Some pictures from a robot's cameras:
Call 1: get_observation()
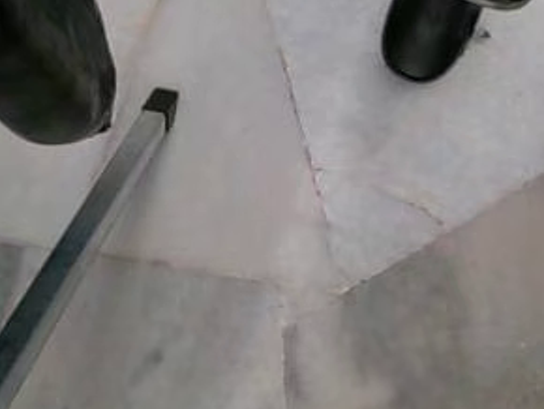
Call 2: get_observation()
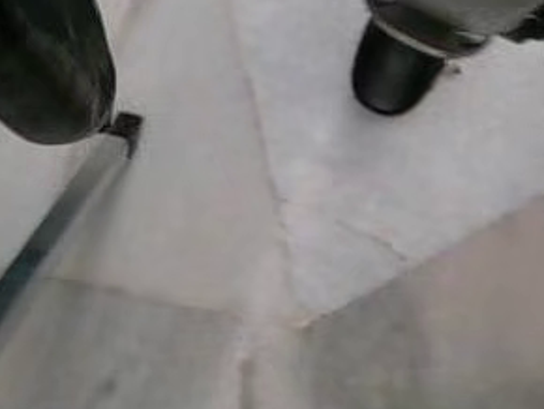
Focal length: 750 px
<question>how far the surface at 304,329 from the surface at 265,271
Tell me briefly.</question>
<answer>Roughly 0.06 m.</answer>
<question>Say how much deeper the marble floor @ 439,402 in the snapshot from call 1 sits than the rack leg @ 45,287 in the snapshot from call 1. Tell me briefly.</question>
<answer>0.15 m behind.</answer>
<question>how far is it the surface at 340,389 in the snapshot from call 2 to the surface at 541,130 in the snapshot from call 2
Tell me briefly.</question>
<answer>Roughly 0.27 m.</answer>
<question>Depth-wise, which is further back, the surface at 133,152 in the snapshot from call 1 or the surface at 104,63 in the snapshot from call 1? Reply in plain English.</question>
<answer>The surface at 133,152 in the snapshot from call 1, I'd say.</answer>
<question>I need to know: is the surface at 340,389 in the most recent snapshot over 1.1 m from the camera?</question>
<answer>no</answer>
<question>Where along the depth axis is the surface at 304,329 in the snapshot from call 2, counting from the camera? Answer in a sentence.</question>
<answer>The depth is 0.62 m.</answer>
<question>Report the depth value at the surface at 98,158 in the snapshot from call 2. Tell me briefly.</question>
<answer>Depth: 0.59 m.</answer>
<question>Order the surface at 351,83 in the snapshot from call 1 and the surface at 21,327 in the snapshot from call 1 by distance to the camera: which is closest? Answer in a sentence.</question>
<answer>I'd say the surface at 21,327 in the snapshot from call 1.</answer>
